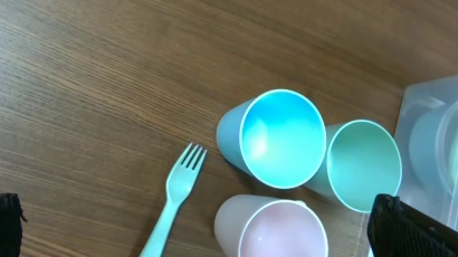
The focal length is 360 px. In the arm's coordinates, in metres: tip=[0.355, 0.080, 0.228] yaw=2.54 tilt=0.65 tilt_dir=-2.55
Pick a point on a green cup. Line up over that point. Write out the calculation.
Green cup: at (359, 173)
Going straight down, the gripper lands at: (123, 156)
Gap right in the image ~ 0.212 m
Gap up in the image ~ -0.015 m
Image right, in the arm's axes = (cos(yaw), sin(yaw)) = (cos(2.54), sin(2.54)) = (-0.824, 0.566)
Image up, in the arm's axes = (-sin(yaw), cos(yaw)) = (-0.566, -0.824)
Move = gap right * image right + gap up * image up = 0.212 * (-0.824, 0.566) + (-0.015) * (-0.566, -0.824) = (-0.166, 0.132) m
Goal = tip + move = (0.355, 0.080) + (-0.166, 0.132) = (0.189, 0.212) m
Distance to move = sqrt((-0.166)**2 + 0.132**2) = 0.212 m
Already lined up (within 0.02 m)? 0.212 >= 0.02, so no
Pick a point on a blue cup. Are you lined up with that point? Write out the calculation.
Blue cup: at (272, 129)
Going straight down, the gripper lands at: (123, 156)
Gap right in the image ~ 0.139 m
Gap up in the image ~ 0.027 m
Image right, in the arm's axes = (cos(yaw), sin(yaw)) = (cos(2.54), sin(2.54)) = (-0.824, 0.566)
Image up, in the arm's axes = (-sin(yaw), cos(yaw)) = (-0.566, -0.824)
Move = gap right * image right + gap up * image up = 0.139 * (-0.824, 0.566) + 0.027 * (-0.566, -0.824) = (-0.130, 0.056) m
Goal = tip + move = (0.355, 0.080) + (-0.130, 0.056) = (0.225, 0.136) m
Distance to move = sqrt((-0.130)**2 + 0.056**2) = 0.142 m
Lined up (within 0.02 m)? 0.142 >= 0.02, so no
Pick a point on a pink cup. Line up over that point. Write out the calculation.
Pink cup: at (269, 231)
Going straight down, the gripper lands at: (123, 156)
Gap right in the image ~ 0.113 m
Gap up in the image ~ -0.057 m
Image right, in the arm's axes = (cos(yaw), sin(yaw)) = (cos(2.54), sin(2.54)) = (-0.824, 0.566)
Image up, in the arm's axes = (-sin(yaw), cos(yaw)) = (-0.566, -0.824)
Move = gap right * image right + gap up * image up = 0.113 * (-0.824, 0.566) + (-0.057) * (-0.566, -0.824) = (-0.061, 0.111) m
Goal = tip + move = (0.355, 0.080) + (-0.061, 0.111) = (0.294, 0.191) m
Distance to move = sqrt((-0.061)**2 + 0.111**2) = 0.127 m
Already lined up (within 0.02 m)? 0.127 >= 0.02, so no
